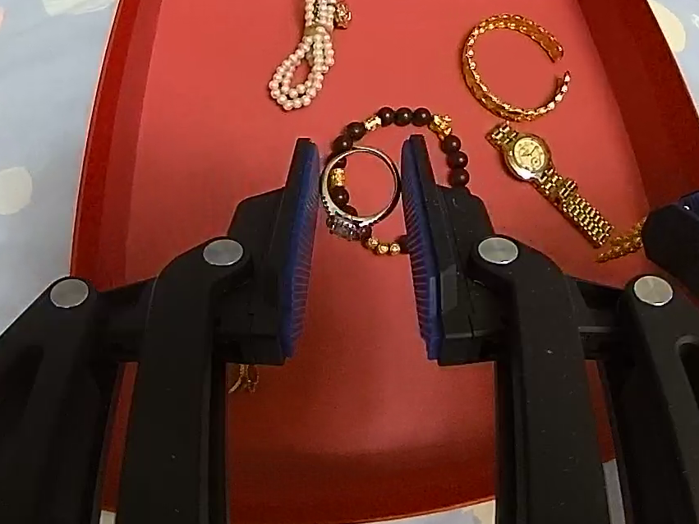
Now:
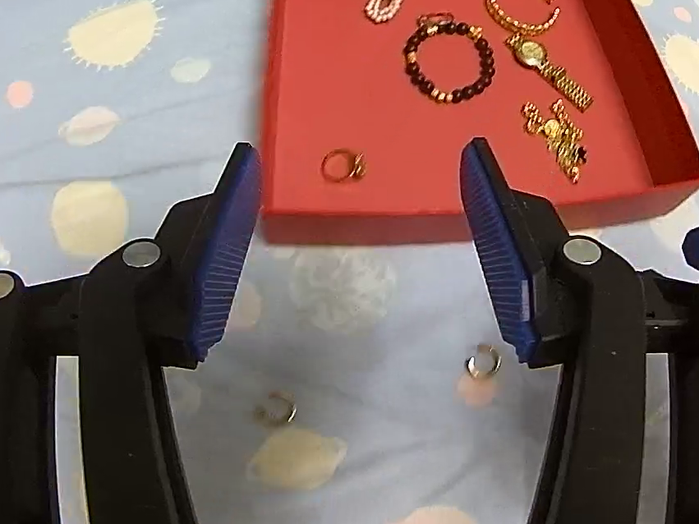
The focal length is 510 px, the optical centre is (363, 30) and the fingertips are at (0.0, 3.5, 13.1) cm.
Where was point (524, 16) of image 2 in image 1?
[518, 93]
